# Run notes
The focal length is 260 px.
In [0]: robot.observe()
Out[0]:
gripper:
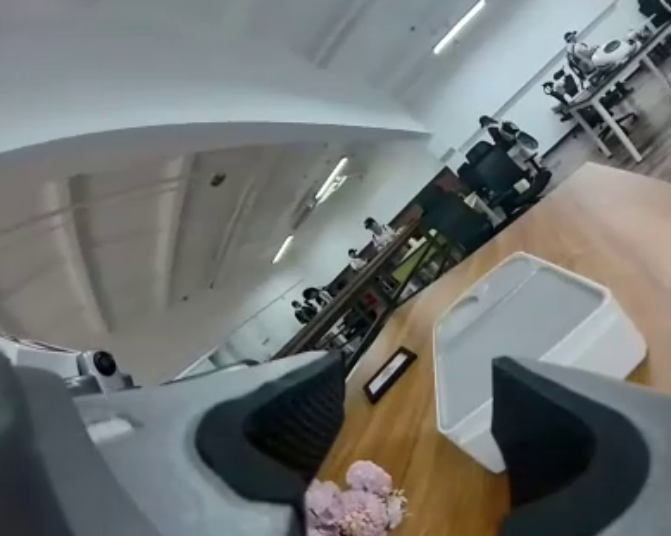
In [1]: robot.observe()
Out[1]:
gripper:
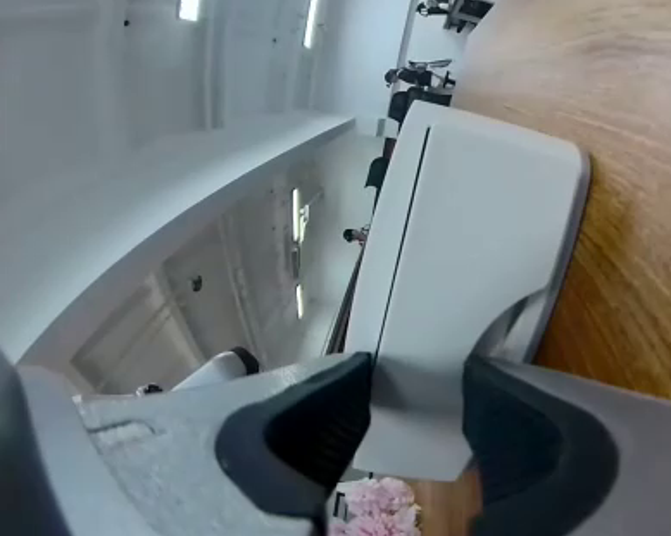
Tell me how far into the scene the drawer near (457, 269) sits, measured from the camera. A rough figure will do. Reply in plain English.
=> The estimated depth of the drawer near (457, 269) from the camera is 0.1 m.
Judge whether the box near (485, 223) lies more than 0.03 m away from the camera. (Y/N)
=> Y.
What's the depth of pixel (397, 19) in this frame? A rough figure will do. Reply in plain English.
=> Pixel (397, 19) appears at a camera distance of 3.8 m.
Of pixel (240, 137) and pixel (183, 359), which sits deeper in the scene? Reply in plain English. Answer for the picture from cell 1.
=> In terms of distance to the camera, between pixel (240, 137) and pixel (183, 359) the larger belongs to pixel (183, 359).
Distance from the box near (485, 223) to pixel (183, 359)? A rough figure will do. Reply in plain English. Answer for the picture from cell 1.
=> Straight-line distance, pixel (183, 359) to the box near (485, 223): 5.0 m.
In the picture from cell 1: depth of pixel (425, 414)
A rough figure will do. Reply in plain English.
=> Measured from the camera, pixel (425, 414) is 0.1 m away.
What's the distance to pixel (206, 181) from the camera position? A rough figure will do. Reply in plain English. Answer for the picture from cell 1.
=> Looking through the camera, pixel (206, 181) is about 2.3 m away.
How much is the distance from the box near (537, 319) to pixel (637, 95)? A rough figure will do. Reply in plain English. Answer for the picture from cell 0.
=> Measured in 3D, the distance from the box near (537, 319) to pixel (637, 95) is 5.1 m.
